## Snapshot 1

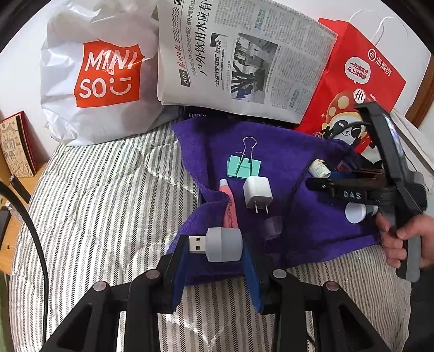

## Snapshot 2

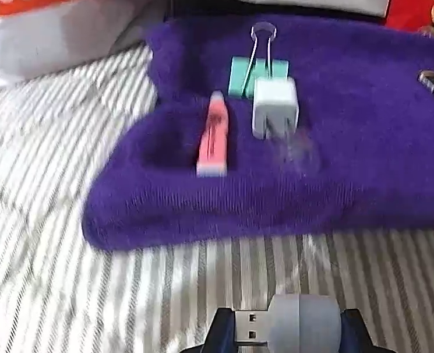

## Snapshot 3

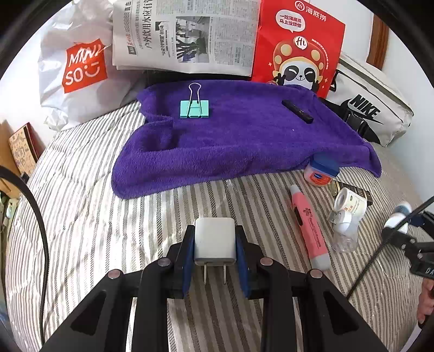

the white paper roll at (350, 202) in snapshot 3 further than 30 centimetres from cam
no
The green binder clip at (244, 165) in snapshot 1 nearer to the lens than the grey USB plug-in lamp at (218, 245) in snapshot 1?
no
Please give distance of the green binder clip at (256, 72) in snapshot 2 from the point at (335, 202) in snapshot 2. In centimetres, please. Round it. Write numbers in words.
thirteen centimetres
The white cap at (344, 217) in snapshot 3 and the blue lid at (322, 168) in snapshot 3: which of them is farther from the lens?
the blue lid
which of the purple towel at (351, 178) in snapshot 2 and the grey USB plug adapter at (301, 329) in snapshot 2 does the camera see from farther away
the purple towel
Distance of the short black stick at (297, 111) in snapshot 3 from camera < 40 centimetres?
yes
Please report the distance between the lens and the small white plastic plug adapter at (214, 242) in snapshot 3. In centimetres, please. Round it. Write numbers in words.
ten centimetres
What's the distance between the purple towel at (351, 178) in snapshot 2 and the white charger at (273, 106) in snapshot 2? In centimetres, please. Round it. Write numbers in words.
seven centimetres
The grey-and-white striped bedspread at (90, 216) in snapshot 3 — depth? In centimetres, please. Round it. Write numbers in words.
thirteen centimetres
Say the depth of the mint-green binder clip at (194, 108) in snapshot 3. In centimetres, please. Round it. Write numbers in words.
twenty-two centimetres
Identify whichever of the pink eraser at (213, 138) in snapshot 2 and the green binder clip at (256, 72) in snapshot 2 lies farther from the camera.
the green binder clip
